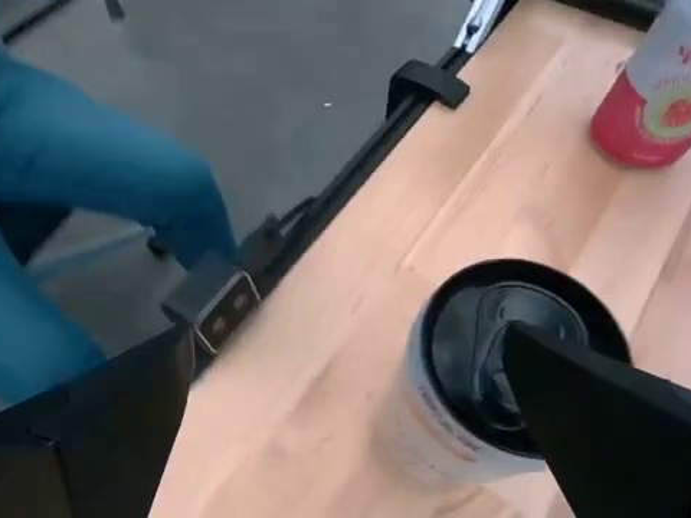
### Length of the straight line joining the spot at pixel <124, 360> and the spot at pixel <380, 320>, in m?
0.22 m

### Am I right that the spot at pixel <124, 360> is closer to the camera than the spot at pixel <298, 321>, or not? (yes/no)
yes

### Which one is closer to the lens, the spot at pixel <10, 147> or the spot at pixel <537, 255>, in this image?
the spot at pixel <537, 255>

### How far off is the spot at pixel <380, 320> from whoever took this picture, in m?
0.29 m

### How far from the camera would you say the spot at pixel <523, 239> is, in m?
0.32 m

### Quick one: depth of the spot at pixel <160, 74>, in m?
1.48 m

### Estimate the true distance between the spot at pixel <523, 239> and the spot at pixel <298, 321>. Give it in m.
0.16 m

